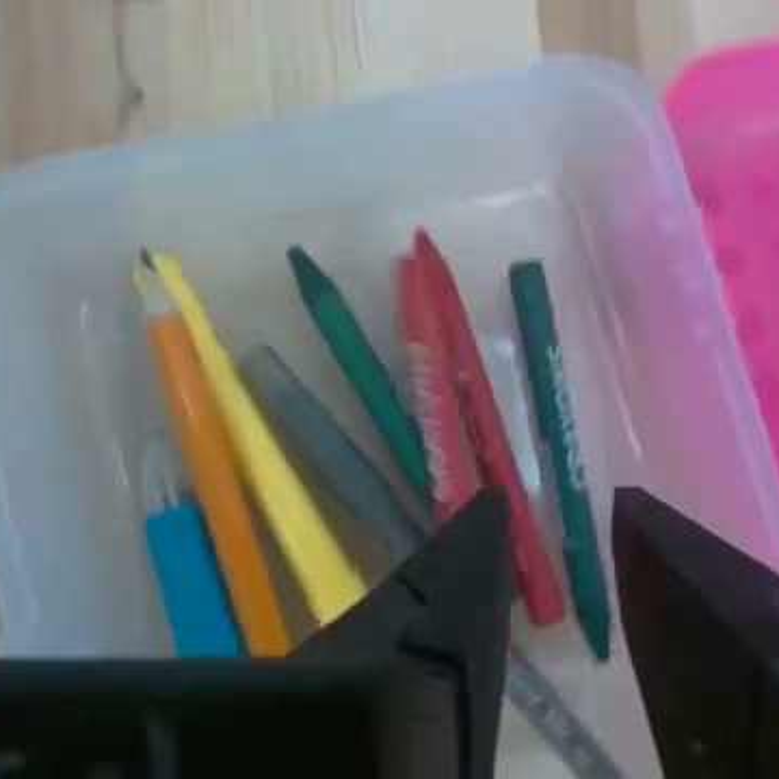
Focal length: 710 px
Prompt: Gripper pointing at the red pen near (539, 587) with under 10 mm of offset from its axis?
Response: no

Prompt: Is the yellow pencil near (332, 583) within a radius of 40 mm around the gripper fingertips?
Response: no

Prompt: Along the gripper's forward direction, how far do the fingertips have left to the red pen near (539, 587), in mm? Number only.
Response: 30

